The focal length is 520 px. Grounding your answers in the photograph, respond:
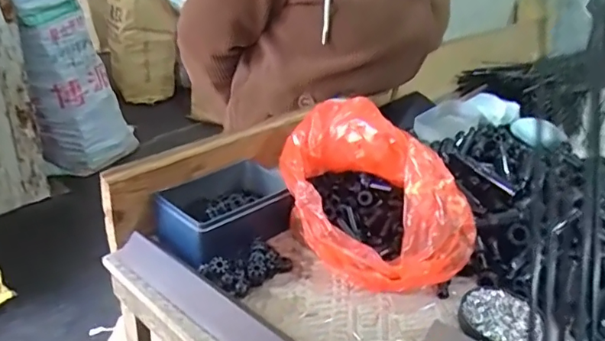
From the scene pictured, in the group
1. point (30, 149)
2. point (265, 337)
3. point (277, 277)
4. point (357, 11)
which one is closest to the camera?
point (265, 337)

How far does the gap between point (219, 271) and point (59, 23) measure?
2.121m

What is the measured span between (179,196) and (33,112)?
2.120 metres

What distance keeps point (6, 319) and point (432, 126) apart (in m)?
1.512

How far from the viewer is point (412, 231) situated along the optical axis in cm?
59.7

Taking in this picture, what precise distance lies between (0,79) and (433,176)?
2.164 meters

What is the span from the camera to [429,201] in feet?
1.984

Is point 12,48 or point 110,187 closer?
point 110,187

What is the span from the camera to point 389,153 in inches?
24.84

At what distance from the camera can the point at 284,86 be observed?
2.641 ft

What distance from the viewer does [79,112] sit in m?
2.457

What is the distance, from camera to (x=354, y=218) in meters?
0.637

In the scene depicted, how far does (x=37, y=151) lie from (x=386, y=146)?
2227 mm

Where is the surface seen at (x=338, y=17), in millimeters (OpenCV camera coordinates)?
(53, -227, 764)

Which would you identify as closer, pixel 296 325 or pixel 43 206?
pixel 296 325

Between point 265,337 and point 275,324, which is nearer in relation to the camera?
point 265,337

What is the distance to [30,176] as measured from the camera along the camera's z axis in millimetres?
2303

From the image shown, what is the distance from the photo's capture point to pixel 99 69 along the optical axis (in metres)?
2.392

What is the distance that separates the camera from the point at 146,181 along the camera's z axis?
0.589m

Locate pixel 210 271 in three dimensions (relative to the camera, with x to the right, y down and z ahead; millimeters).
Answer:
(-98, 108, 549)

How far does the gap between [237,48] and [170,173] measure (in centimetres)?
31.6

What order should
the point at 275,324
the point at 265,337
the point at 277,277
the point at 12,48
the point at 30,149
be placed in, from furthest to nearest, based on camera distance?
the point at 30,149 > the point at 12,48 > the point at 277,277 > the point at 275,324 > the point at 265,337

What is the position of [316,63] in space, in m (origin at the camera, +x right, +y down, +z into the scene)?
(0.022, -0.163, 0.791)
